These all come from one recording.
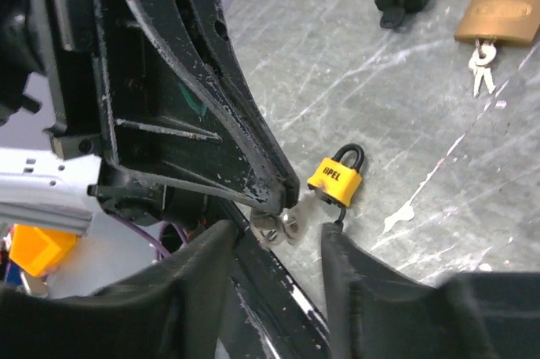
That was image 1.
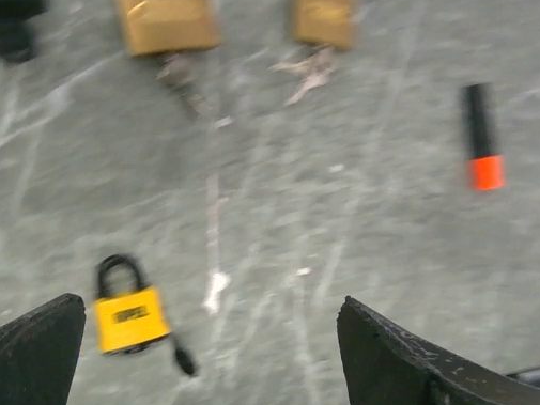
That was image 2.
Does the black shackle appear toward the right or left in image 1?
right

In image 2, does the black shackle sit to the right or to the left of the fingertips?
left

